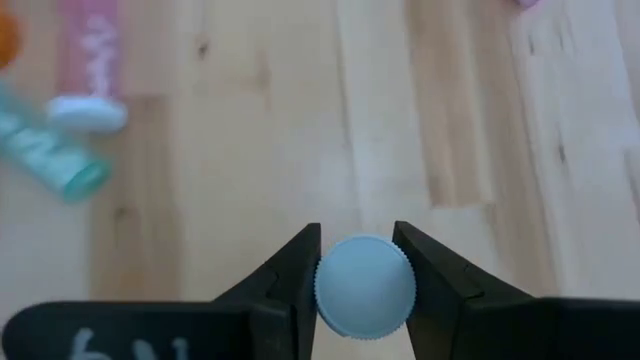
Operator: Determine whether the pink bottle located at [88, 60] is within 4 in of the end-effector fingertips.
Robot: nope
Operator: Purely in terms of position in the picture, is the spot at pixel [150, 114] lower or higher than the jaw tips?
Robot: higher
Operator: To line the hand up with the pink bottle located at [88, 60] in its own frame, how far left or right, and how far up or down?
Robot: left 4.7 in and up 2.2 in
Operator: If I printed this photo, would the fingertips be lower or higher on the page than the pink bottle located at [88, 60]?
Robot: lower
